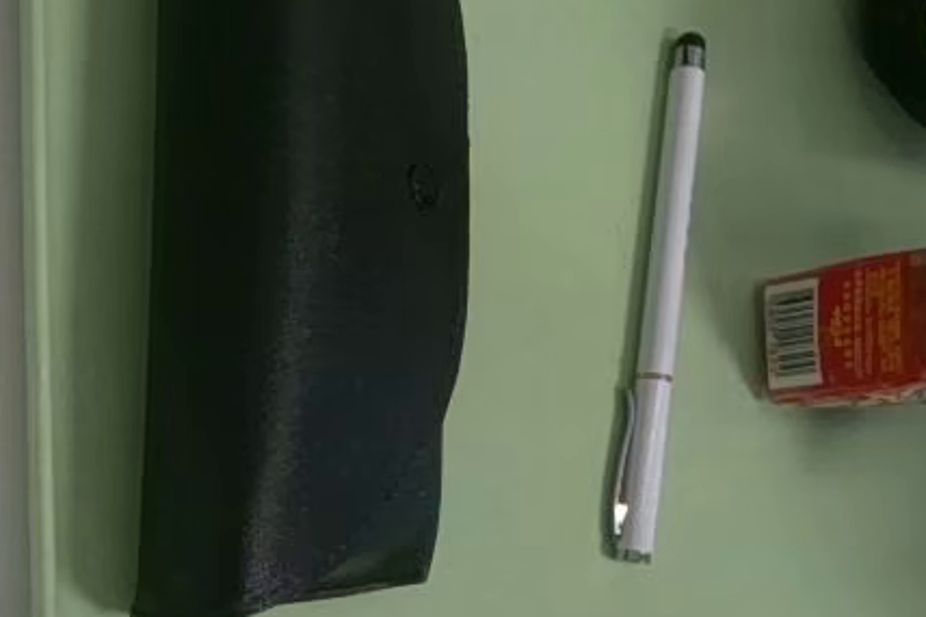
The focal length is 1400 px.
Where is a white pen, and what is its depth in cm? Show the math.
Pixel: (665, 280)
Edge pixels: (628, 559), (696, 33)
Size in pixels = √((696 - 628)² + (559 - 33)²) = 530 px
Actual size ≈ 13.8 cm
Distance from the camera = focal length · actual size / size in pixels = 1400 · 13.8 / 530 = 36.5 cm
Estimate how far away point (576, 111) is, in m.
0.349
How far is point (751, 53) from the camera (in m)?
0.384
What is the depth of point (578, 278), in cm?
34.7
